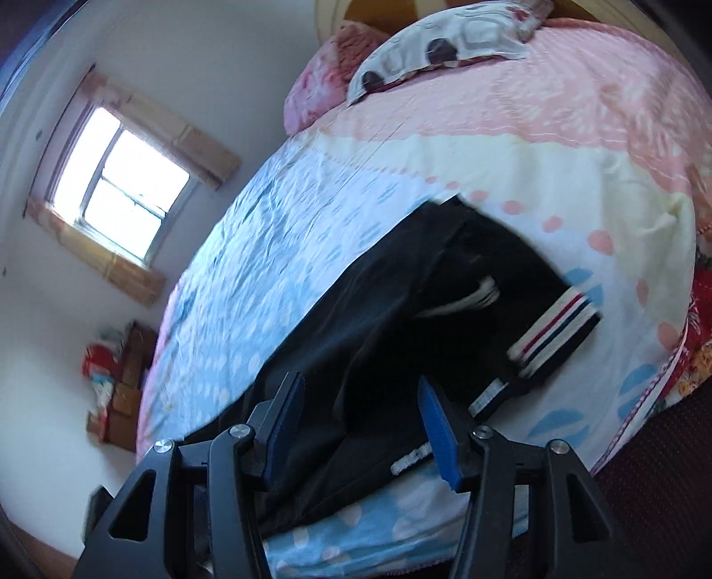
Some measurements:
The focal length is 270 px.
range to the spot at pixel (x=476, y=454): 66 mm
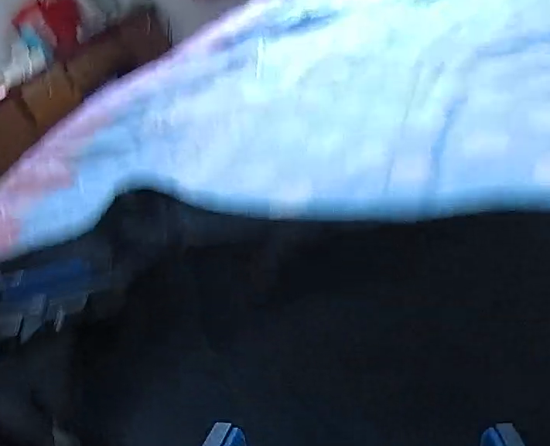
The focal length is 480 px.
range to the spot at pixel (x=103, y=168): 607 mm
